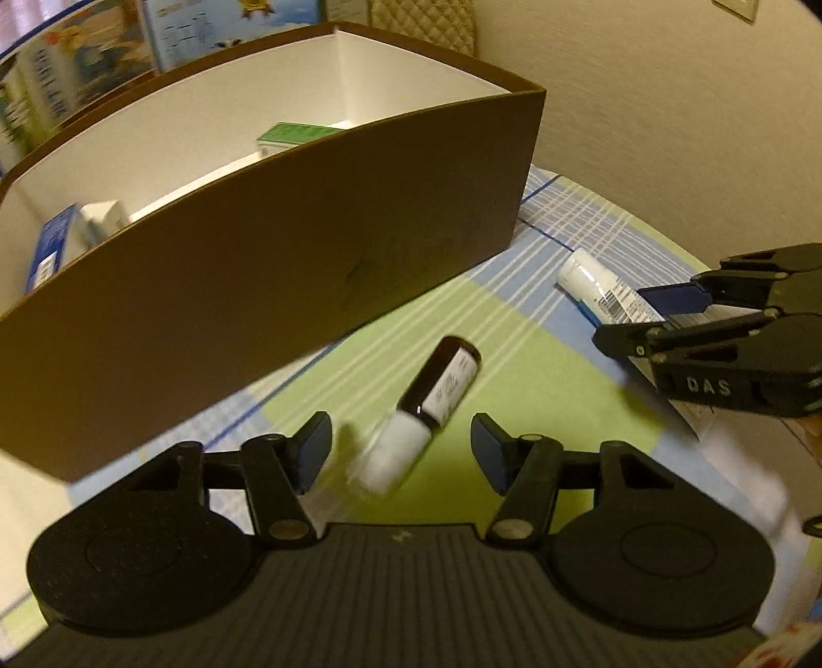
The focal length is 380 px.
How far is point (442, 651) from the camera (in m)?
0.035
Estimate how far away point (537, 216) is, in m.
0.277
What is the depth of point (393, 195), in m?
0.160
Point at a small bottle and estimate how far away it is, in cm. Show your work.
Location: (441, 384)
Edge pixels: (398, 402), (437, 431)
Size in pixels = sqrt((437 - 398)^2 + (431 - 402)^2) = 49 px
True size ≈ 2.2 cm
Distance = focal length * true size / size in pixels = 380 * 2.2 / 49 = 17.1 cm
